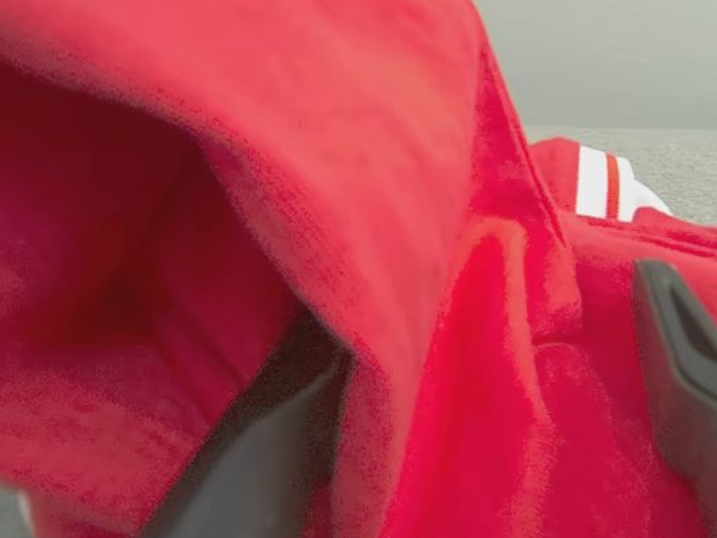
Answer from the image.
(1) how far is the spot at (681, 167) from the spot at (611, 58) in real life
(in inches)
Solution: 14.2 in.
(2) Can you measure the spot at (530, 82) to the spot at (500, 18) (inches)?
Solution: 3.4 in.
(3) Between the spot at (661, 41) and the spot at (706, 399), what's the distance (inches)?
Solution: 24.3 in.
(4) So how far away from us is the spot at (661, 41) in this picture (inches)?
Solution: 23.1 in.
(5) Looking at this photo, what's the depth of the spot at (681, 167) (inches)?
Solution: 10.8 in.
